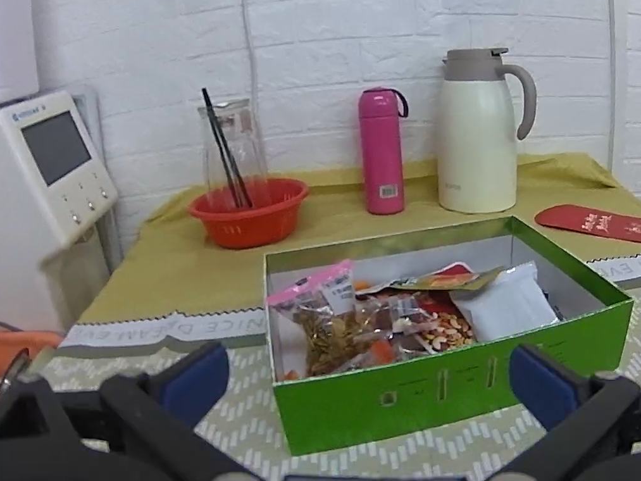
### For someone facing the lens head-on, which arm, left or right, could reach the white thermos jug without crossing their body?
left

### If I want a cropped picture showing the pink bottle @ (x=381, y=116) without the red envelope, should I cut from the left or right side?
right

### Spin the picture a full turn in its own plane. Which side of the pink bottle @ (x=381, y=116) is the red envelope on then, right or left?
right

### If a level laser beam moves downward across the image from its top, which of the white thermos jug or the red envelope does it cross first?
the white thermos jug

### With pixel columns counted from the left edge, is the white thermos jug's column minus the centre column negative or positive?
positive

